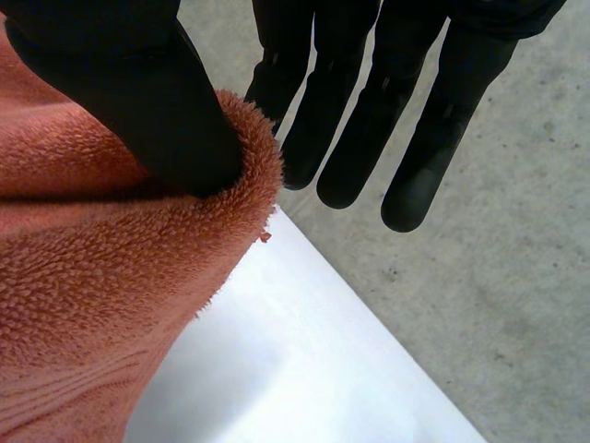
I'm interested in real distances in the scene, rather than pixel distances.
The vector from pixel (584, 339) to pixel (366, 329) has a length of 308 millimeters.
The depth at pixel (366, 329) is 547 millimeters.
The distance from the camera to pixel (270, 321) is 411 millimeters.
In camera coordinates, pixel (559, 90) has a depth of 539 millimeters.
Measured from the camera, the farther of pixel (305, 320) and pixel (503, 227) is pixel (503, 227).
